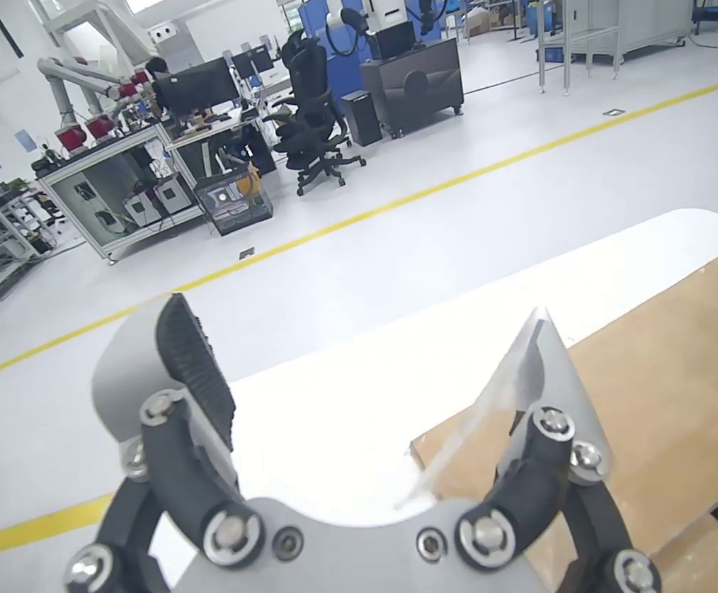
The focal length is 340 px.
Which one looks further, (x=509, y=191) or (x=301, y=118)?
(x=301, y=118)

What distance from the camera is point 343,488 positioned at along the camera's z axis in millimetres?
381

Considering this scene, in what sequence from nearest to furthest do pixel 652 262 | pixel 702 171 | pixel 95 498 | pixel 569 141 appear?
pixel 652 262, pixel 95 498, pixel 702 171, pixel 569 141

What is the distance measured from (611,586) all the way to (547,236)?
1.775 metres

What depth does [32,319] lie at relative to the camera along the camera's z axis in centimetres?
269.6

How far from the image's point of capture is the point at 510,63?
14.801 ft

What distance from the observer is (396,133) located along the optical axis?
3419 mm

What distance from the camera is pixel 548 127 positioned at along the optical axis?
2.583m

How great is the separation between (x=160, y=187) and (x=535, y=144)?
301.2 centimetres

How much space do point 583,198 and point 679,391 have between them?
192.0 cm

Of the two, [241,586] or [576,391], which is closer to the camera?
[241,586]

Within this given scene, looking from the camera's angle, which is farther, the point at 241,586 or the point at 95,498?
the point at 95,498

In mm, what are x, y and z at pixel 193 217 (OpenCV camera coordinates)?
(-1452, -696, 2973)

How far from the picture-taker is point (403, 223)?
2075mm

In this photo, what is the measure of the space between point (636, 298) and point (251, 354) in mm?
1439

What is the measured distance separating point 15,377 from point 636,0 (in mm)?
5855

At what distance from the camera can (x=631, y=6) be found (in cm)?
286.7

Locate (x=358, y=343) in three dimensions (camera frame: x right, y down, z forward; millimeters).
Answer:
(0, 77, 546)

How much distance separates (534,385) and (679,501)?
15.4 cm

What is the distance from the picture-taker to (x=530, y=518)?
0.221 ft

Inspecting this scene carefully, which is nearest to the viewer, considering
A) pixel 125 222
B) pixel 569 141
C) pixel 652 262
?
pixel 652 262

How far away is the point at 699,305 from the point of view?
0.237 meters

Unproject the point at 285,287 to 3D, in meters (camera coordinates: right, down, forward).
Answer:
(-0.412, -0.051, 1.898)
